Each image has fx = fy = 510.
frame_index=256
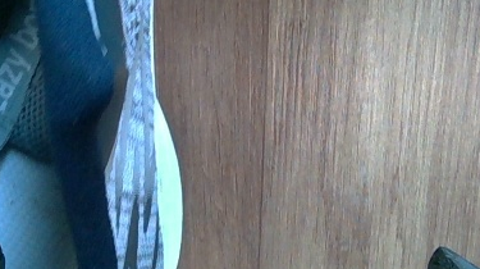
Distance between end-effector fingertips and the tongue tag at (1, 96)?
Roughly 7.6 cm
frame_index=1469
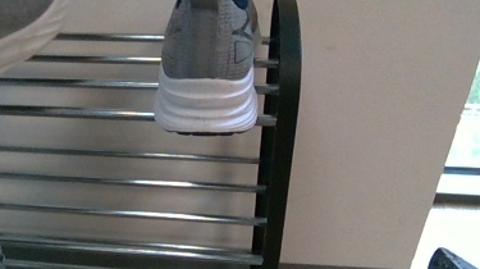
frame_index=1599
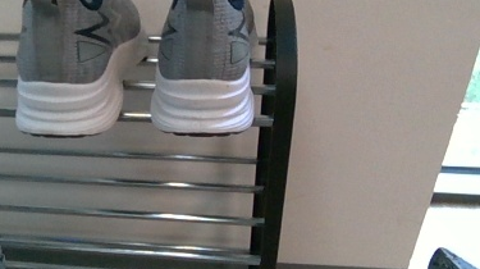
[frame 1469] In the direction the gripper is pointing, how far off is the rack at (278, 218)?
Roughly 31.2 cm
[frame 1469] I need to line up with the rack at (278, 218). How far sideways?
9.0 cm right
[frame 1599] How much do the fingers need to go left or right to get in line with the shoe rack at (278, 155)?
8.1 cm right
